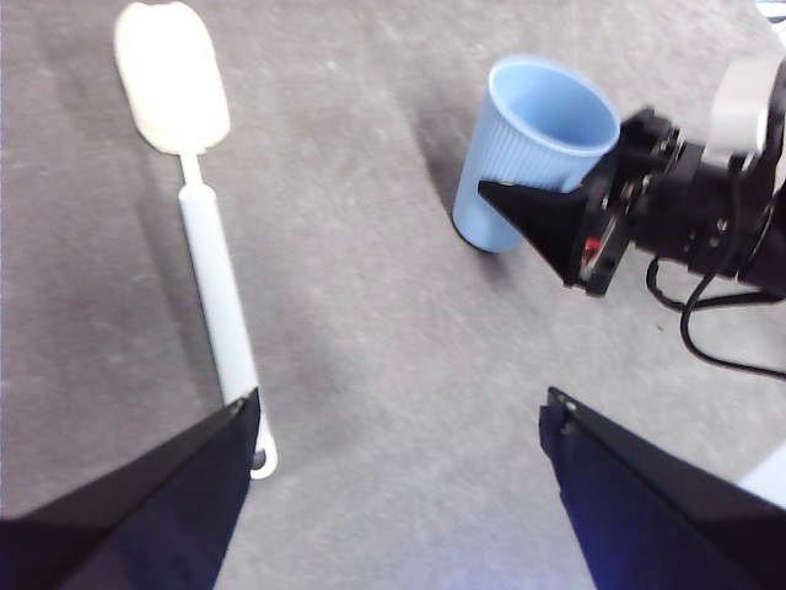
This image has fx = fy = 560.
What is the distance that the fingertips are from the cup, in inches? Number only.
Answer: 11.8
